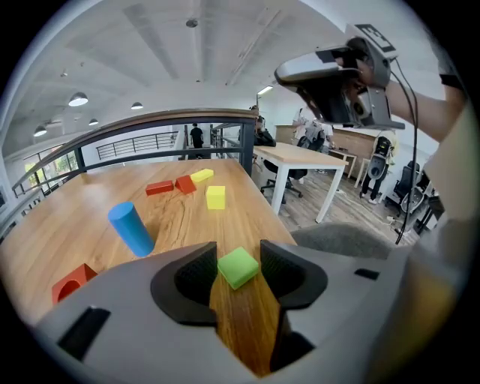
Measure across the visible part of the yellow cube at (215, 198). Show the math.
Physical size ≈ 3.2 cm
Opposite edges: (205, 198), (225, 198)
Size in the image = 225 − 205 = 20 px
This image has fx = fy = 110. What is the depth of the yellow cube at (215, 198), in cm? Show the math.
Depth = focal length × physical size ÷ size in the image = 110 × 3.2 ÷ 20 = 17.6 cm
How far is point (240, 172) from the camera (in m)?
0.352
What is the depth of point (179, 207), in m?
0.188
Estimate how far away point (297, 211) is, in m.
1.382
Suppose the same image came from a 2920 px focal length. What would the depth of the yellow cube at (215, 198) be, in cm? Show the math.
Depth = focal length × physical size ÷ size in the image = 2920 × 3.2 ÷ 20 = 467.2 cm
